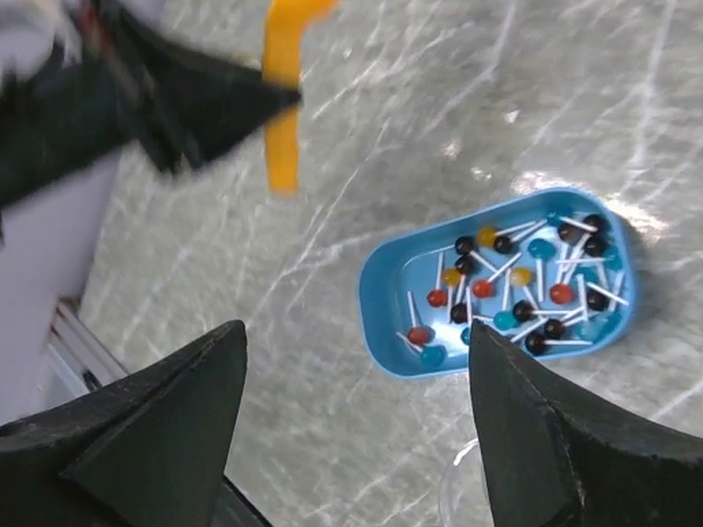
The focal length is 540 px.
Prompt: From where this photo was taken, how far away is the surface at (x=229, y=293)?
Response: Looks like 563 millimetres.

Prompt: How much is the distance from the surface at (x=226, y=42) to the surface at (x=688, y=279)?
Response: Around 509 millimetres.

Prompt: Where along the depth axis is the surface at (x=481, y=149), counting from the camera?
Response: 398 millimetres from the camera.

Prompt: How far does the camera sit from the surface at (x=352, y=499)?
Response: Roughly 449 millimetres.

